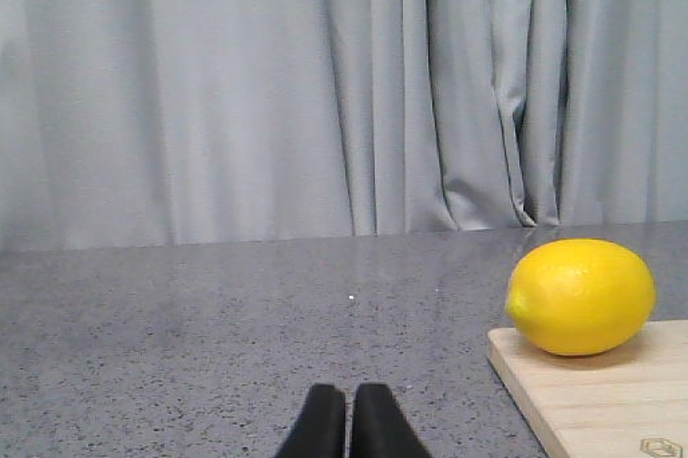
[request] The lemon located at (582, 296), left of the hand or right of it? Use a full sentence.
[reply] The lemon located at (582, 296) is positioned to the gripper's right.
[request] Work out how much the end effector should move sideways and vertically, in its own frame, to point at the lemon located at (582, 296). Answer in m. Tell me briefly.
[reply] The gripper should go 0.123 m right and 0.073 m down.
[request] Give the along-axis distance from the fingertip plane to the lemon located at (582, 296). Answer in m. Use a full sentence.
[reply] Ignoring sideways offset, the lemon located at (582, 296) is ahead of the fingertips along the gripper's axis by 0.211 m.
